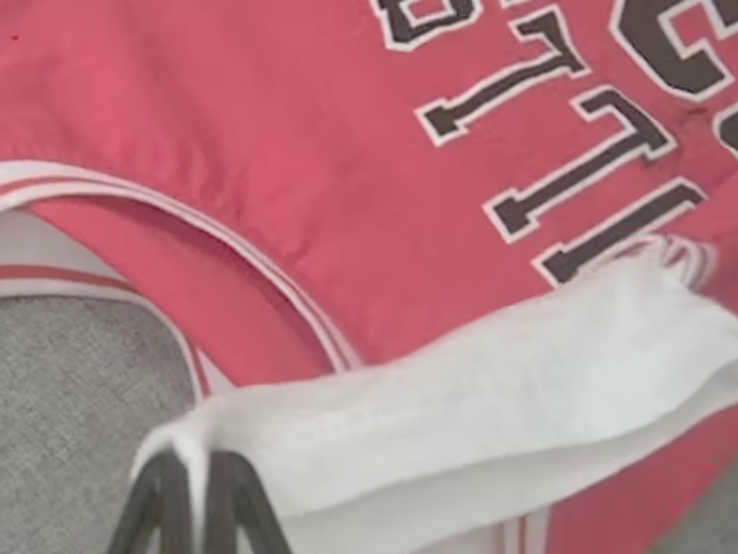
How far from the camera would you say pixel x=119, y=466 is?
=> 17.3 cm
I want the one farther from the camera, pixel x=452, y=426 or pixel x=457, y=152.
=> pixel x=457, y=152
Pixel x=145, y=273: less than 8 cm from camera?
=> no
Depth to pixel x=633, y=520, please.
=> 20.4 cm
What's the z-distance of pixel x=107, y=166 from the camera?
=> 19.6 cm
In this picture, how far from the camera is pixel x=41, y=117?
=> 19.6 cm
